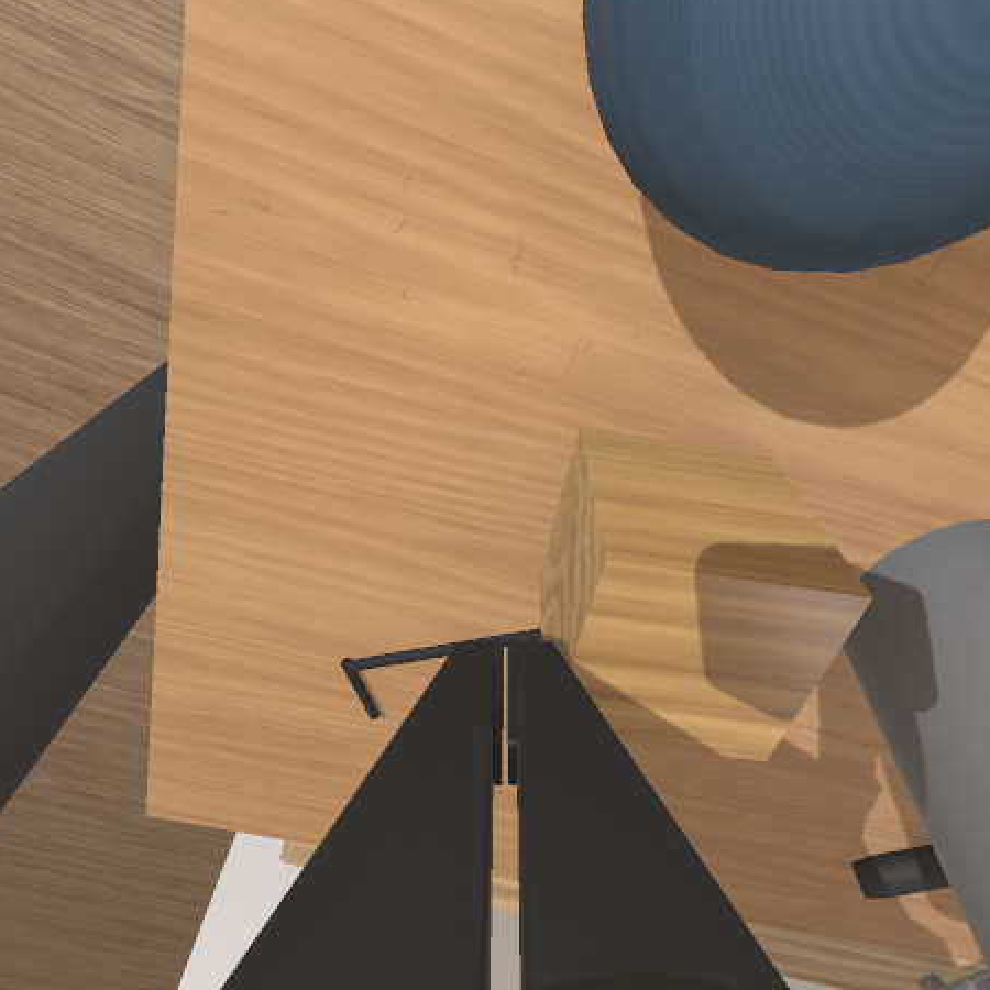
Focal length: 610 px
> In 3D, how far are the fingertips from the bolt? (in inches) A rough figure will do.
11
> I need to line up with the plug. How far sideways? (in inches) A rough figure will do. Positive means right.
5
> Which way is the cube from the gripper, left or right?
right
